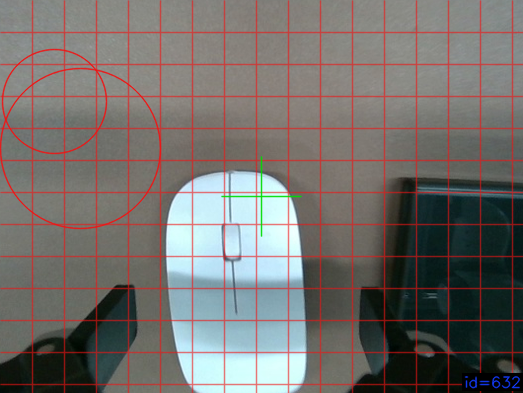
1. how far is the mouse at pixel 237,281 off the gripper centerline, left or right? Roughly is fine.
4 mm to the left.
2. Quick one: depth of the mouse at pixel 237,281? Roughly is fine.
154 mm.
